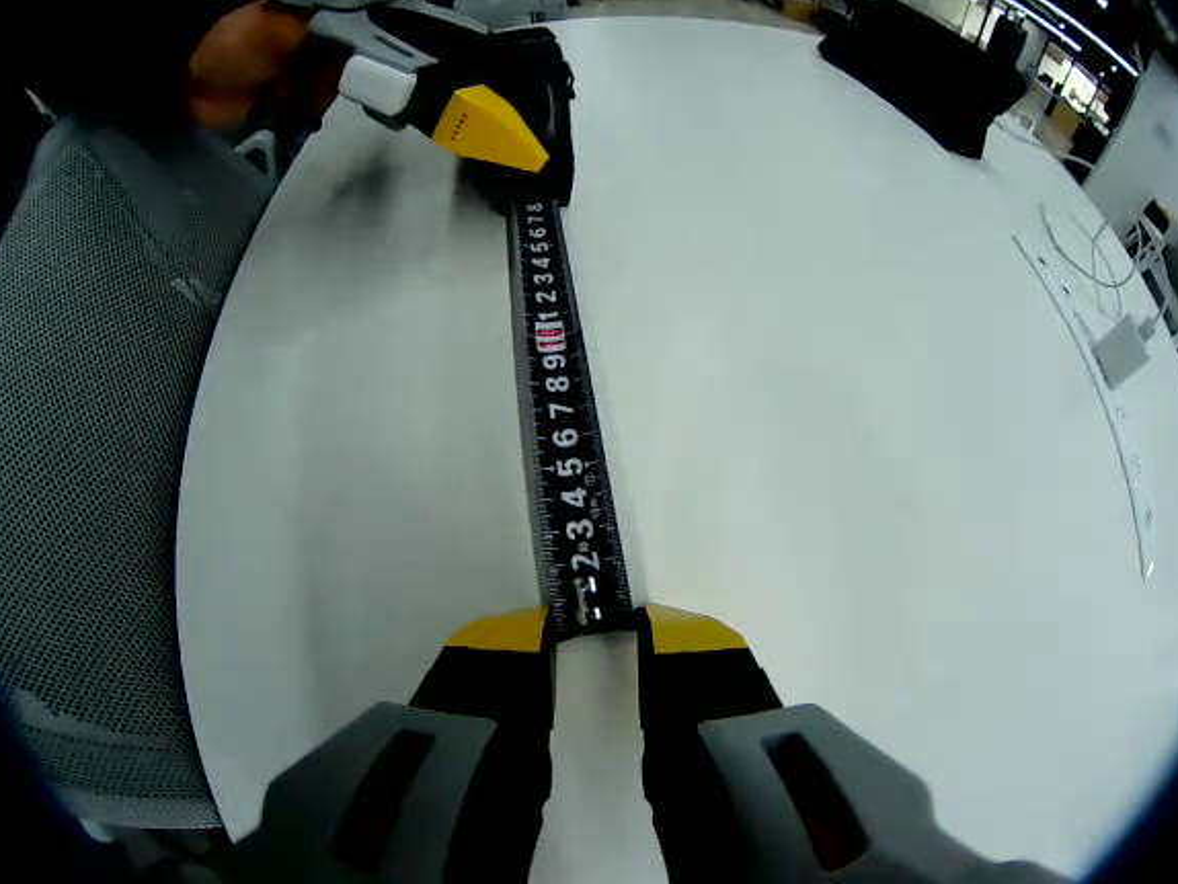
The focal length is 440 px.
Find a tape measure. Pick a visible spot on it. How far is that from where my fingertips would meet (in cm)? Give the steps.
Where the fingertips would meet: at (596, 603), depth ≈ 12.5 cm
Tape measure: at (573, 513), depth ≈ 12.4 cm
Forward = object depth - fingertip depth = 12.4 - 12.5 = -0.1 cm
Right of the fingertips ≈ -0.7 cm
Down from the fingertips ≈ -3.0 cm
Distance = sqrt(forward^2 + right^2 + down^2) = sqrt((-0.1)^2 + (-0.7)^2 + (-3.0)^2) = 3.1 cm
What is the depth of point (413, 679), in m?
0.115
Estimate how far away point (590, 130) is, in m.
0.237
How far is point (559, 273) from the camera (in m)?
0.165
